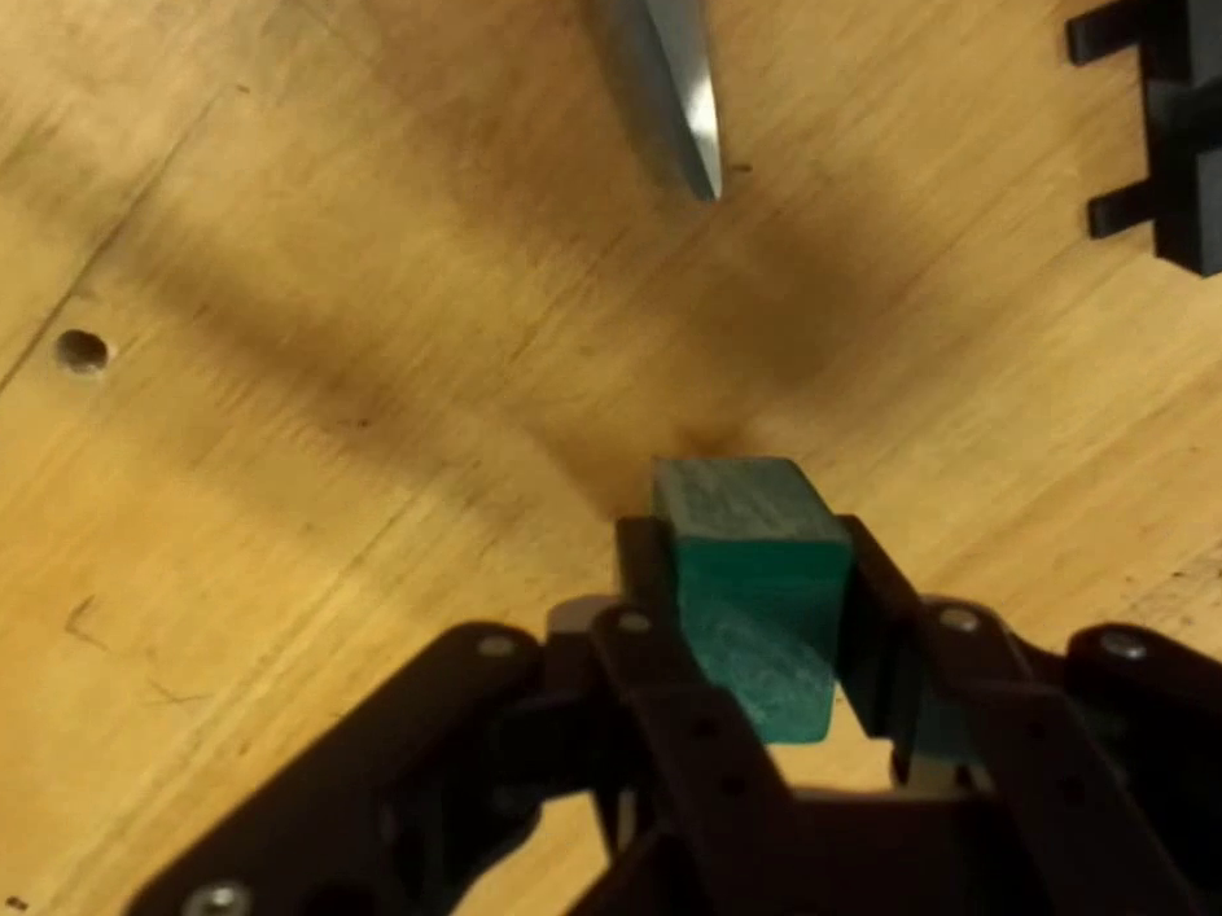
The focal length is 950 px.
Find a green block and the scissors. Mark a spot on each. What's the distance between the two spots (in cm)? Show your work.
Green block: at (758, 613), depth ≈ 15.4 cm
Scissors: at (679, 82), depth ≈ 16.1 cm
Gap across the image ≈ 9.0 cm
Depth gap = 16.1 - 15.4 = 0.7 cm
Straight-line distance = √(gap across the image² + depth gap²) = √(9.0² + 0.7²) = 9.0 cm
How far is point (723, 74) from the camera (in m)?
0.165
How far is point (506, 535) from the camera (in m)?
0.207
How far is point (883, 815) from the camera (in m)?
0.094
